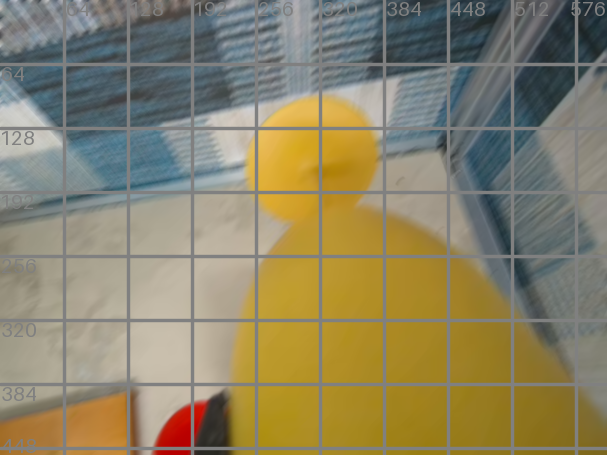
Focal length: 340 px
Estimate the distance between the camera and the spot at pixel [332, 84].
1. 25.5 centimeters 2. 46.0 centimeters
2.
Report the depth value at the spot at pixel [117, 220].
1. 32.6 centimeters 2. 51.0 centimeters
2.
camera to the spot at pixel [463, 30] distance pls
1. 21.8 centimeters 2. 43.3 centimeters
2.
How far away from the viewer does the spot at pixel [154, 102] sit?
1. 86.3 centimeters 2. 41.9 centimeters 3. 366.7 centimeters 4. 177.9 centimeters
2.
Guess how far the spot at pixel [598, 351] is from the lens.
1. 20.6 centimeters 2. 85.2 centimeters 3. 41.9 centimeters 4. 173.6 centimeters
3.
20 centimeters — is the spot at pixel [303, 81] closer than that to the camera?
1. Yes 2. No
2.
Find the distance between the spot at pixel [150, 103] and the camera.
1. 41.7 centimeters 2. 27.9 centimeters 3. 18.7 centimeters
1.
